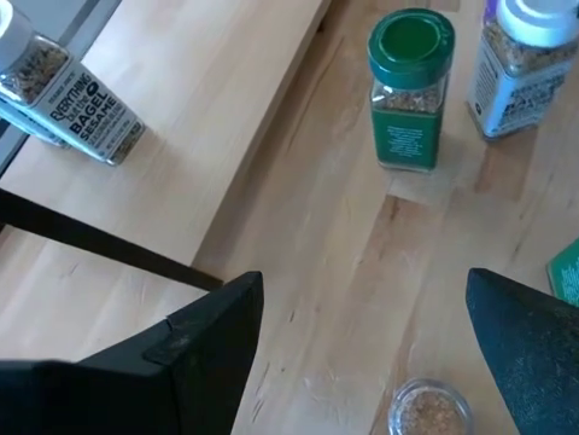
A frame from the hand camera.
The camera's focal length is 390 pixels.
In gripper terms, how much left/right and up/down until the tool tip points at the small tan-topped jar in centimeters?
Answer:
Right: 3.9 cm; down: 9.0 cm.
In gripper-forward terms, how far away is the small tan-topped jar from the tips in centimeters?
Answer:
4.3 cm.
